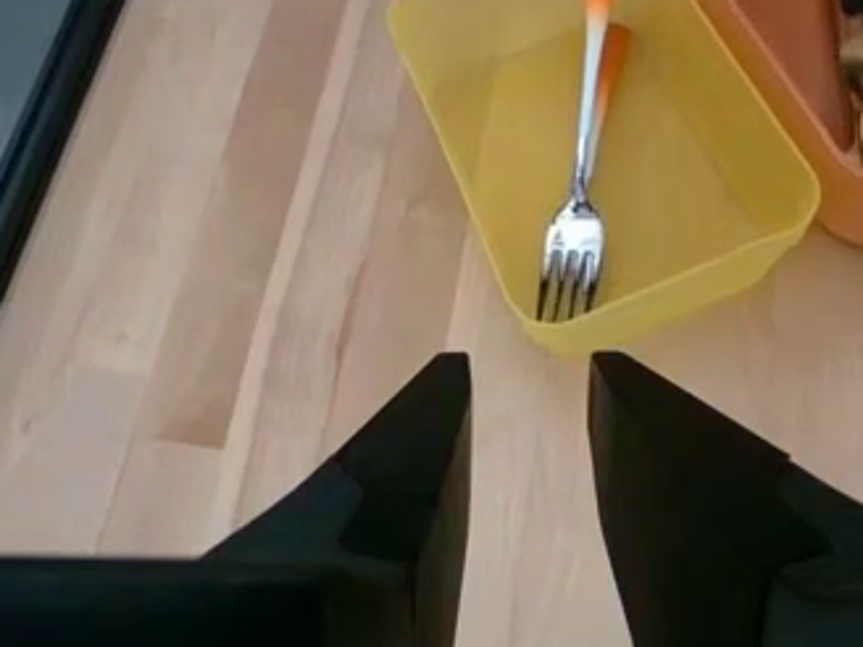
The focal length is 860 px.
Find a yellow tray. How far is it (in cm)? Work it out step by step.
Location: (611, 190)
Endpoints: (458, 191), (736, 66)
Apparent span = √((736 - 458)² + (191 - 66)²) = 305 px
Physical span ≈ 14.3 cm
Depth = focal length · physical span / apparent span = 860 · 14.3 / 305 = 40.3 cm
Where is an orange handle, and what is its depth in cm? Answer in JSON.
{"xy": [585, 127], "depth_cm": 38.1}
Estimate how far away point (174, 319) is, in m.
0.422
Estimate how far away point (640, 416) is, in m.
0.085
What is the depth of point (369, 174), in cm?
43.9
